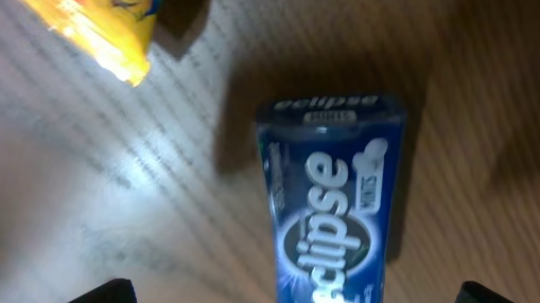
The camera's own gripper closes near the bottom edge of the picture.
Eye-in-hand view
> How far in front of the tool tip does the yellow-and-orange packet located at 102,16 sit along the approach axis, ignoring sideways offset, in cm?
0.6 centimeters
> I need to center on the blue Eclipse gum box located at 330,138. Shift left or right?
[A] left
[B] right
B
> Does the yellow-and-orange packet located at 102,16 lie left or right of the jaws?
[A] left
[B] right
A
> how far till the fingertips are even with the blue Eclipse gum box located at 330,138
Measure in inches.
0.4 inches
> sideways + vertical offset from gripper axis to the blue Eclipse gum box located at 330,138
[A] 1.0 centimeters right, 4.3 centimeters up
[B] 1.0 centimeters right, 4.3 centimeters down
A
